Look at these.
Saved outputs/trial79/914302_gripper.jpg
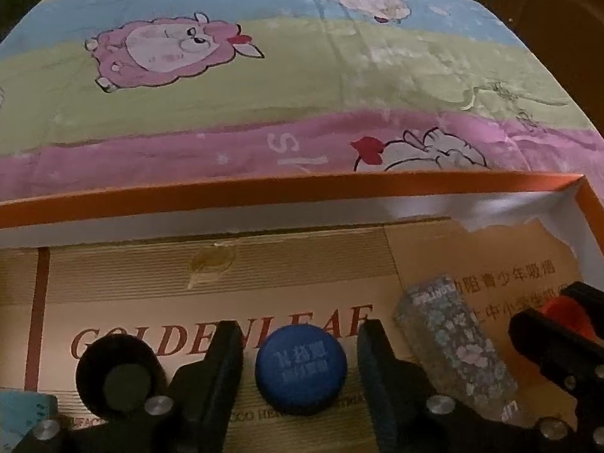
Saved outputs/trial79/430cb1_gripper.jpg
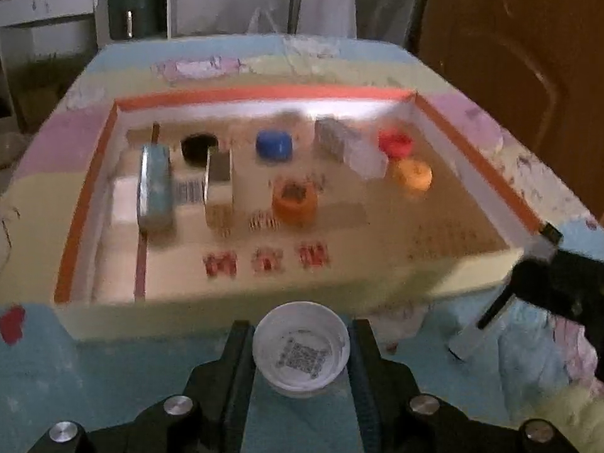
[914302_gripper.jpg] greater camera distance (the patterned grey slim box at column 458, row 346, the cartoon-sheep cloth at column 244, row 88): cartoon-sheep cloth
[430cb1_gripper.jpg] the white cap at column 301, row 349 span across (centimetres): 3
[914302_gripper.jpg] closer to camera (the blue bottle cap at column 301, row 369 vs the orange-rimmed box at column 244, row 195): blue bottle cap
